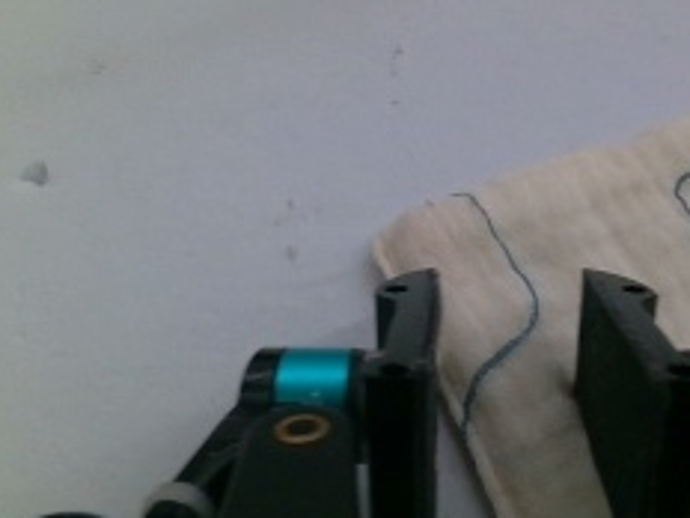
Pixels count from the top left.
**Question:** hey which is further back, the point at <349, 90> or the point at <298, 400>
**Answer:** point at <349, 90>

**Question:** Assess if the point at <599, 323> is at a larger distance from the camera than the point at <429, 159>. Yes or no?
**Answer:** no

**Question:** Estimate depth: the point at <200, 126>. Measure in cm. Just the number.
**Answer:** 15.3

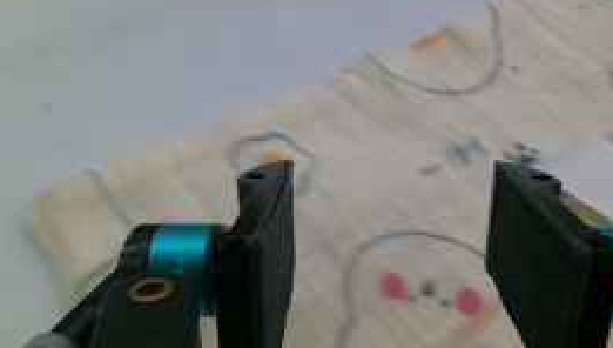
**Question:** hey which is further back, the point at <393, 128> or the point at <266, 8>
**Answer:** point at <266, 8>

**Question:** Assess if the point at <412, 219> is at a larger distance from the camera than the point at <247, 57>. Yes or no?
**Answer:** no

**Question:** Estimate depth: the point at <71, 297>. Measure in cm. Just the number.
**Answer:** 14.7

